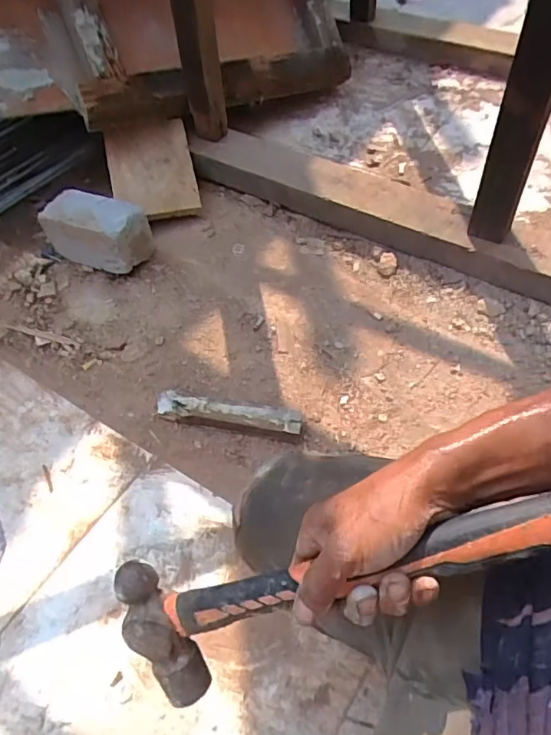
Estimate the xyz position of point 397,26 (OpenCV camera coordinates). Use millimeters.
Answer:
(306, -852, 1362)

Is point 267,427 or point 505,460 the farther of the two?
point 267,427

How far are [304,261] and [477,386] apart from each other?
0.38 meters

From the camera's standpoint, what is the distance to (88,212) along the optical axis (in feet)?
3.15

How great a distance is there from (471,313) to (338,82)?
661mm

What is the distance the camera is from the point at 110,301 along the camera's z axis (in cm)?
98.4

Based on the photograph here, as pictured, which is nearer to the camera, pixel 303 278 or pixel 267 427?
pixel 267 427

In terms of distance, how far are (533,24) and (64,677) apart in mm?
1210

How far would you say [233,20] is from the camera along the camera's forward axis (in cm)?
102.9

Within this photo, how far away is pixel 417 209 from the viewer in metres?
1.01

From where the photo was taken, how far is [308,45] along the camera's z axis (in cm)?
112.3

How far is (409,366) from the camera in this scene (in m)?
0.89

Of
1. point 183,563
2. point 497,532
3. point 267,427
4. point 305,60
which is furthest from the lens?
point 305,60

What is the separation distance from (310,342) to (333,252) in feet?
0.72

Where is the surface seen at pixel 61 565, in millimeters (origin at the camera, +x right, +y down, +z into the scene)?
(-283, 261, 721)

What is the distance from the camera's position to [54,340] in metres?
0.92

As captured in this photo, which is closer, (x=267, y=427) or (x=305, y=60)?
(x=267, y=427)

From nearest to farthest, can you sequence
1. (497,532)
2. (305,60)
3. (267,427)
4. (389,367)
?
(497,532) → (267,427) → (389,367) → (305,60)

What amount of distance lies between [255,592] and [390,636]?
117 mm

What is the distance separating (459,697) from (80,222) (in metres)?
0.88

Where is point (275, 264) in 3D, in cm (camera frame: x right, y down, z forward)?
(0.1, -19.3, 102.0)

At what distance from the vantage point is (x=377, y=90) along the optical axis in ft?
4.29

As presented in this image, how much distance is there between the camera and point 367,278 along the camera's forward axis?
1.01 m
